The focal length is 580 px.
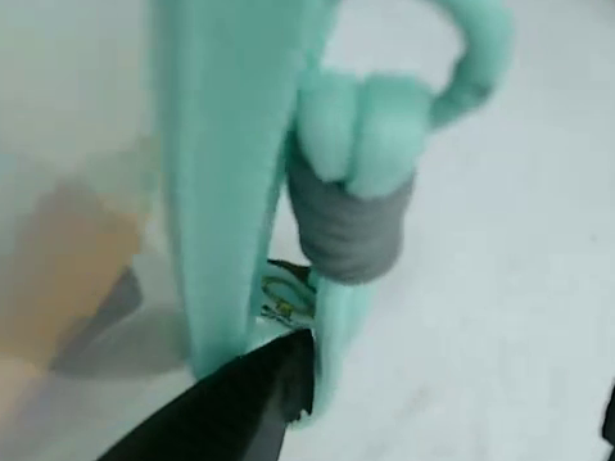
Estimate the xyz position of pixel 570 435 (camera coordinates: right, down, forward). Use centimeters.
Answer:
(8.8, 6.8, 19.4)

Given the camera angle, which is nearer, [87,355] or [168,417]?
[168,417]

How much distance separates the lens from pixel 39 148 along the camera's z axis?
7.99 inches

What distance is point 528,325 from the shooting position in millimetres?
205

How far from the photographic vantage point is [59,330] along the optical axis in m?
0.186

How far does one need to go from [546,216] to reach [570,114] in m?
0.048

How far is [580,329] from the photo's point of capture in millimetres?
208

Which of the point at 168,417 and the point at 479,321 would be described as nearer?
the point at 168,417

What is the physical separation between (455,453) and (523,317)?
5.3 cm

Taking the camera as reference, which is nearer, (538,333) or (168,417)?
(168,417)

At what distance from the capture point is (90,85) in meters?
0.215

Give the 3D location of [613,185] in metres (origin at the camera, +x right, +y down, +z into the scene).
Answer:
(0.120, -0.018, 0.228)

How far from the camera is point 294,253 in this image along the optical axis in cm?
20.2

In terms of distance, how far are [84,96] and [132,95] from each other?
0.017 meters

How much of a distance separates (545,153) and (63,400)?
19.3 cm

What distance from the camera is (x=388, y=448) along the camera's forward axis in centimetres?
18.6

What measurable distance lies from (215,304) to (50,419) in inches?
3.96

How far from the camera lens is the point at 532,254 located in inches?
8.43

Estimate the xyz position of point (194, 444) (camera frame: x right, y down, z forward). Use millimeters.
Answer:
(-17, 33, 90)

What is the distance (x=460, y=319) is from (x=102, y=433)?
4.78 inches

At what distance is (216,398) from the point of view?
10.2 centimetres
